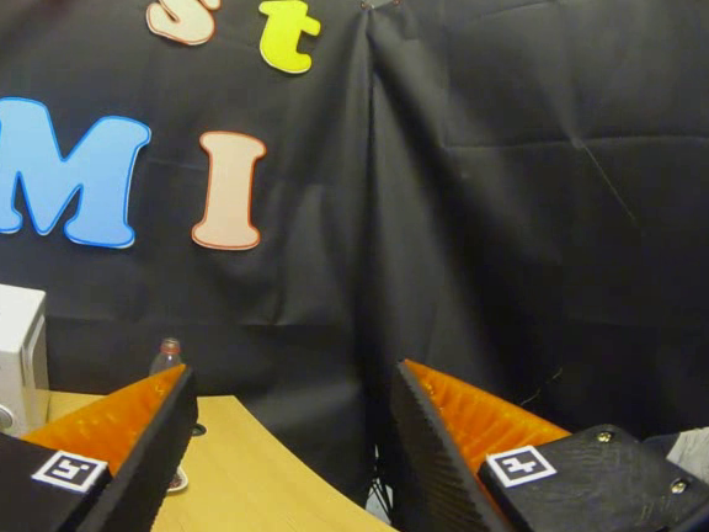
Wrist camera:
Prompt: What's the z-distance of the spot at pixel column 460, row 20 from the camera, in cm? Leave out the unit.
Response: 83.5

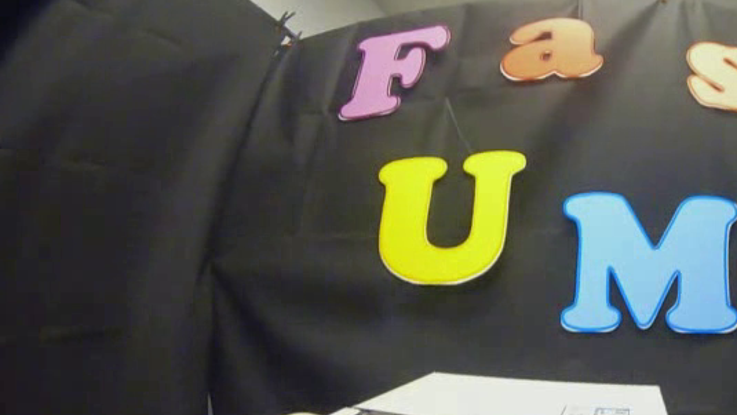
Prompt: What's the z-distance of the spot at pixel column 460, row 72 from the camera, in cm? Leave out the unit.
Response: 105.0

